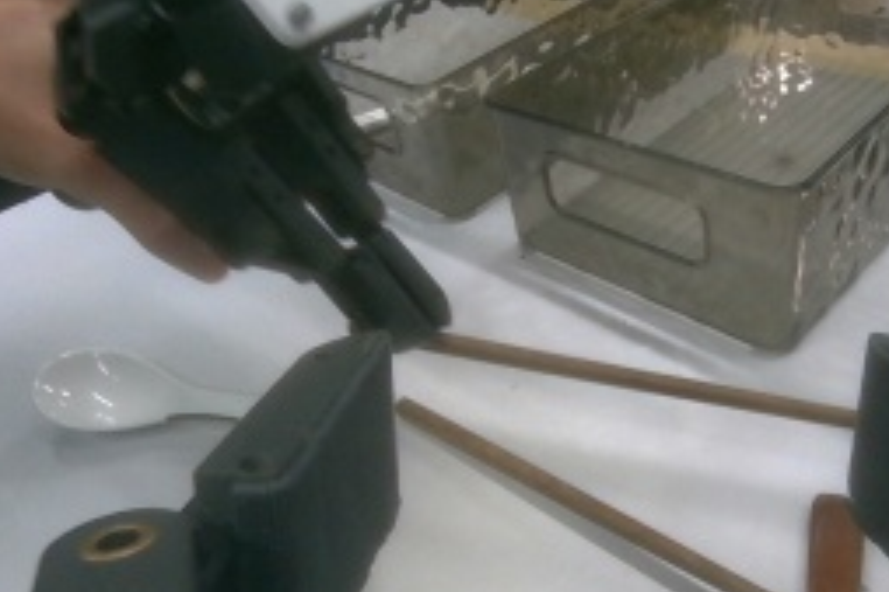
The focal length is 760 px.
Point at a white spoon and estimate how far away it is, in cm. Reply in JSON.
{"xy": [99, 390], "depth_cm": 32.4}
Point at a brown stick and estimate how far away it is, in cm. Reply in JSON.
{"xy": [418, 415], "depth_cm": 30.0}
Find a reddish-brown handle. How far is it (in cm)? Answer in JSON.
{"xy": [838, 544], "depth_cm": 22.8}
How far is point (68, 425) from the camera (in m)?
0.314
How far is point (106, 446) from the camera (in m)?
0.316
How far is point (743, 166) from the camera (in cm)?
40.1
